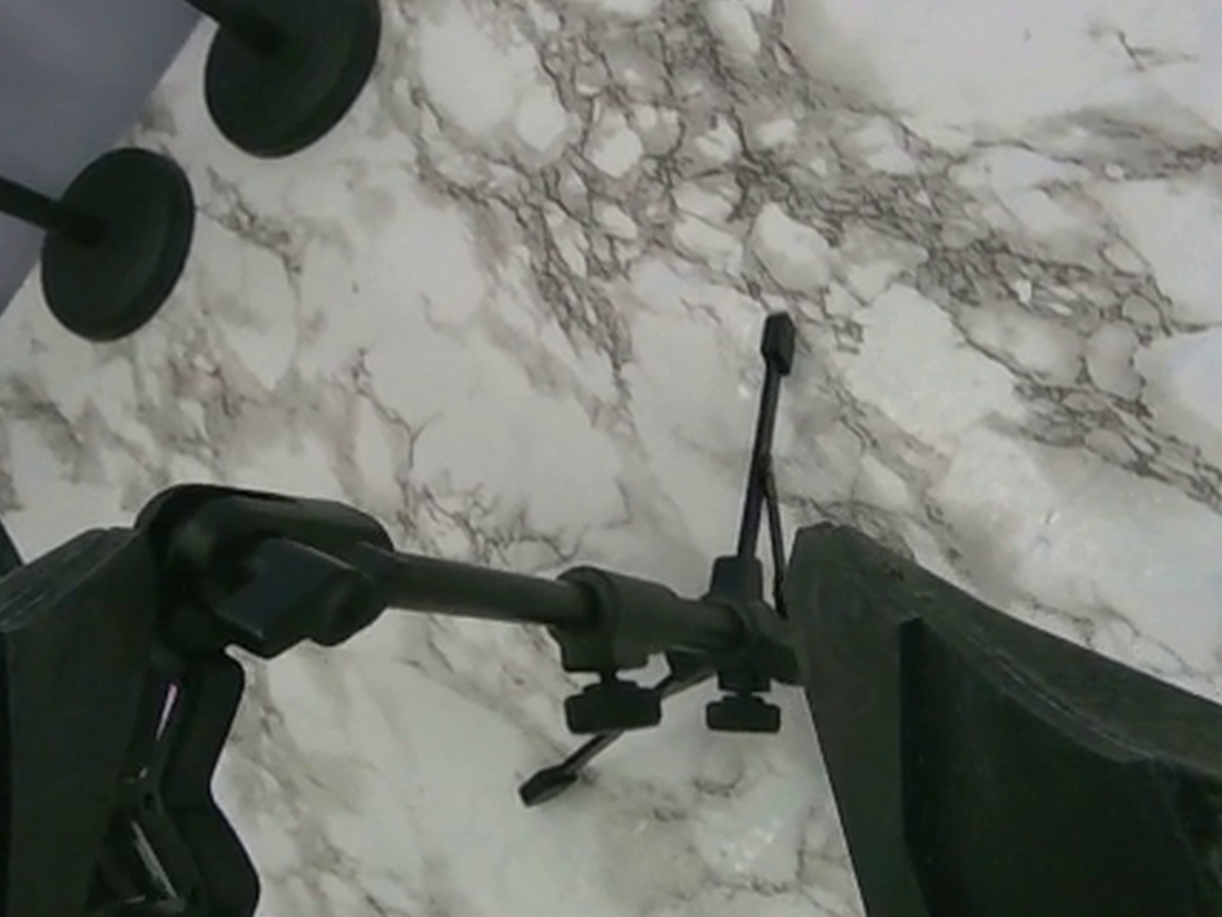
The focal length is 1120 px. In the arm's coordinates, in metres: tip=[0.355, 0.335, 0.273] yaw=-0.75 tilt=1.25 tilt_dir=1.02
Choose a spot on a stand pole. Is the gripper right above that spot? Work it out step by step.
Stand pole: at (482, 593)
Going straight down, the gripper lands at: (897, 680)
Error right in the picture ≈ -0.035 m
Error up in the picture ≈ 0.005 m
Picture right, in the arm's axes = (cos(yaw), sin(yaw)) = (cos(-0.75), sin(-0.75)) = (0.732, -0.682)
Picture up, in the arm's axes = (-sin(yaw), cos(yaw)) = (0.682, 0.732)
Move = error right × picture right + error up × picture up = -0.035 × (0.732, -0.682) + 0.005 × (0.682, 0.732) = (-0.022, 0.028) m
Target = tip + move = (0.355, 0.335) + (-0.022, 0.028) = (0.333, 0.363) m
Distance to move = √((-0.022)² + 0.028²) = 0.036 m
Lined up (within 0.02 m)? 0.036 ≥ 0.02, so no
